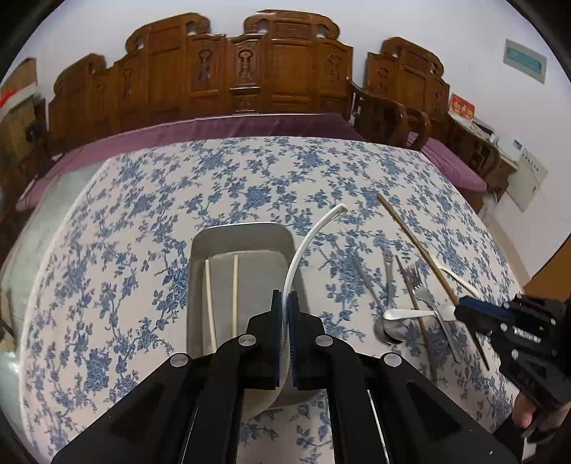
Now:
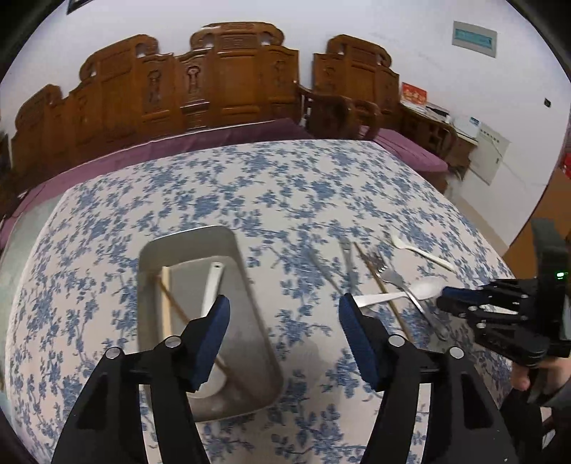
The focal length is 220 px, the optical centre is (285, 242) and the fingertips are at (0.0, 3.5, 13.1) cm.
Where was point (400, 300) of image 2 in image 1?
[429, 318]
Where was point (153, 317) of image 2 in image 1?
[200, 303]
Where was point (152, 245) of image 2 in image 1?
[208, 233]
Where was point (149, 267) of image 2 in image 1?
[203, 254]
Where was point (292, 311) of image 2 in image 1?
[333, 314]
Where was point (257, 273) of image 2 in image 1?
[305, 273]
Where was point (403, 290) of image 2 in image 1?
[432, 309]
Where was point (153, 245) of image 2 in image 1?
[208, 233]
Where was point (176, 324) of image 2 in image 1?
[216, 311]
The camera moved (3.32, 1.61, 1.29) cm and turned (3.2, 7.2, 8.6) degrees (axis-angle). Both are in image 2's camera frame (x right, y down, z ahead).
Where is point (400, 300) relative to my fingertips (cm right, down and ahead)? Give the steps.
In image 1: (429, 318)
Lens distortion: too large to triangulate
Estimated depth ≈ 26.4 cm
Right of the camera ≈ 15.9 cm
Down from the camera ≈ 7.9 cm
From the fingertips = (right, down, depth) − fingertips = (15.9, 7.9, 26.4) − (0.0, 3.5, 13.1) = (15.9, 4.4, 13.3) cm
If I closed now, would that point be between the fingertips? no
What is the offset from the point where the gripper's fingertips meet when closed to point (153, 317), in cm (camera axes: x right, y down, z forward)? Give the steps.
In image 1: (200, 303)
Lens distortion: too large to triangulate
Estimated depth ≈ 20.6 cm
Right of the camera ≈ -14.8 cm
Down from the camera ≈ 8.4 cm
From the fingertips = (right, down, depth) − fingertips = (-14.8, 8.4, 20.6) − (0.0, 3.5, 13.1) = (-14.8, 4.9, 7.5) cm
If I closed now, would that point be between the fingertips? no
